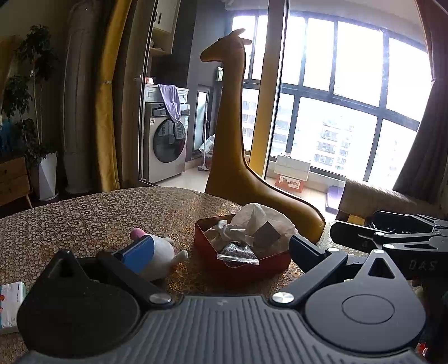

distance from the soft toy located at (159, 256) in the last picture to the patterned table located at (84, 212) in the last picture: 0.4 m
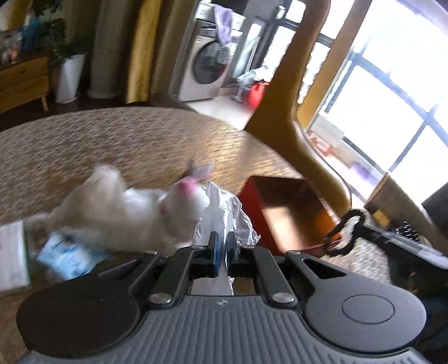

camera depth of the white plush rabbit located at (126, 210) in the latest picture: 0.3 m
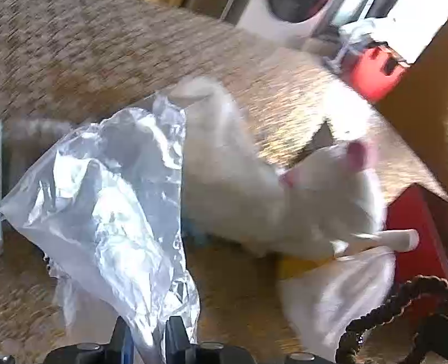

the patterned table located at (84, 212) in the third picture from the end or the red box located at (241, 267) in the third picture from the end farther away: The patterned table
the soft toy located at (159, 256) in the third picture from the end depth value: 0.3 m
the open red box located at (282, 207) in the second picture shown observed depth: 0.5 m
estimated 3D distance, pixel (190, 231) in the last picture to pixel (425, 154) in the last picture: 0.8 m
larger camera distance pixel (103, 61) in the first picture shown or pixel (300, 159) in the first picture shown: Pixel (300, 159) in the first picture shown
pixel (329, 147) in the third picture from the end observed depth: 2.2 m
